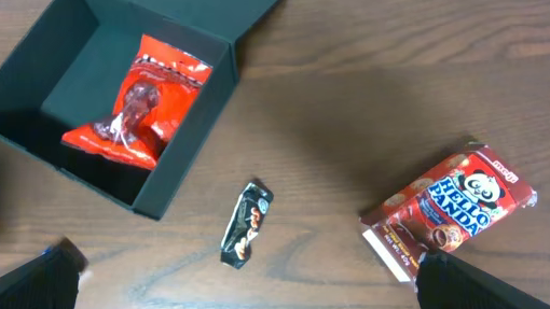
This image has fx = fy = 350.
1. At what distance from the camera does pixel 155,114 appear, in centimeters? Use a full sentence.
Measured from the camera, pixel 155,114 is 35.2 cm away.
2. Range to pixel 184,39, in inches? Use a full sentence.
Seen from the camera, pixel 184,39 lies at a depth of 14.2 in.
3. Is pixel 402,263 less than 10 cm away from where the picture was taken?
no
